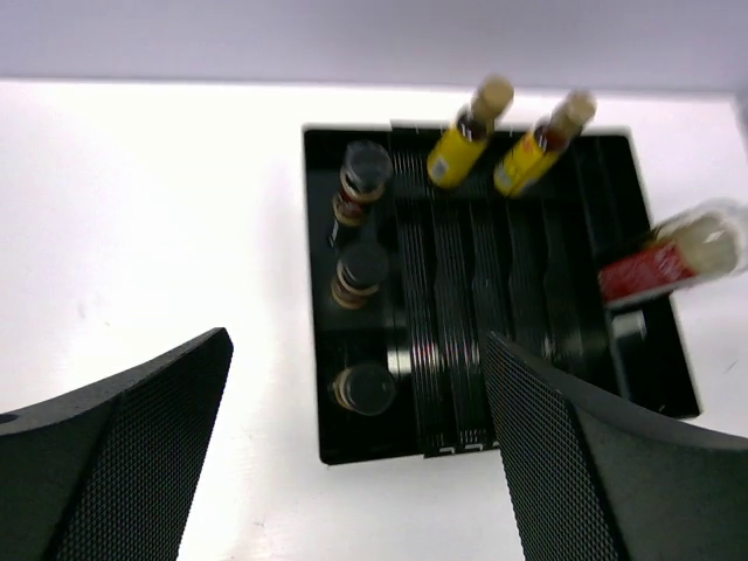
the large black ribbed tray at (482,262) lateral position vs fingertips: 12.5cm to the right
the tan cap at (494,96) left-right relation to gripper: right
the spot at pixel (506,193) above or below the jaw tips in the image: above
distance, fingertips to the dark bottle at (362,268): 22.8cm
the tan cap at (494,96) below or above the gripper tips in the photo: above
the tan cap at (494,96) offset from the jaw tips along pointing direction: 28.1cm
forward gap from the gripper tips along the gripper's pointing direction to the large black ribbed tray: 26.3cm
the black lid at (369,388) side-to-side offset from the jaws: 0.3cm to the right
